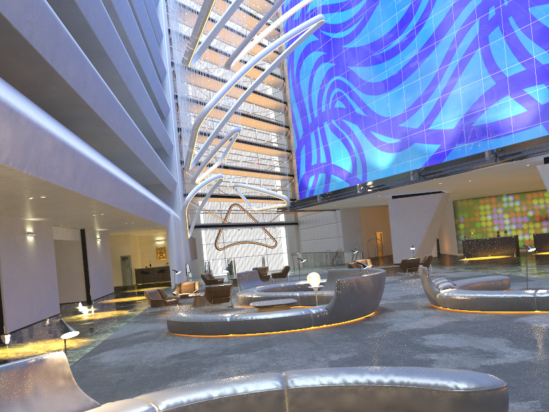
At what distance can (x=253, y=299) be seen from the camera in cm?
1735

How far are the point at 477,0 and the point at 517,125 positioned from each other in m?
5.83

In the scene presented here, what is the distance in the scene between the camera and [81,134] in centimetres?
2220

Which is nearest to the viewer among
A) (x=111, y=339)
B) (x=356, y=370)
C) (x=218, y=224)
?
(x=356, y=370)

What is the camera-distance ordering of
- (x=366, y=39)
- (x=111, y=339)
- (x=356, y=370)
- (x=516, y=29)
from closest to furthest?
(x=356, y=370)
(x=111, y=339)
(x=516, y=29)
(x=366, y=39)

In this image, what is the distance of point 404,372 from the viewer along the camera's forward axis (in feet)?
19.4

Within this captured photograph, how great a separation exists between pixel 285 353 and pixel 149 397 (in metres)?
4.26

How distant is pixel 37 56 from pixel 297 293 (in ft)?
29.8

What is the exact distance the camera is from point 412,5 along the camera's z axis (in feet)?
97.8

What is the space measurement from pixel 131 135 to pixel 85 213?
3.97 meters

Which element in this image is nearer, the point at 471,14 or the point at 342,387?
the point at 342,387

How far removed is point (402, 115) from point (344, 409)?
87.5ft

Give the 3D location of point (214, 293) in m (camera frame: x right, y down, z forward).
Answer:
(-1.83, 2.67, 17.58)

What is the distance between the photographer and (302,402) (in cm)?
596

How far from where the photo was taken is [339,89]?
122 feet

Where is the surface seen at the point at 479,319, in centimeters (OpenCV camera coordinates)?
(406, 225, 1161)

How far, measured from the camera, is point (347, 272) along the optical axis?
16174 mm

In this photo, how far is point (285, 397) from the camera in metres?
5.98

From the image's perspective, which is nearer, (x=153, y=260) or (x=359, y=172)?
(x=359, y=172)

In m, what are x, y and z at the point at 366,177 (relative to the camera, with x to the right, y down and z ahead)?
(5.40, -1.63, 34.57)

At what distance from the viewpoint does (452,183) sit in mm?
30413

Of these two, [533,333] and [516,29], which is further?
[516,29]

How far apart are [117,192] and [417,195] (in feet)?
72.6
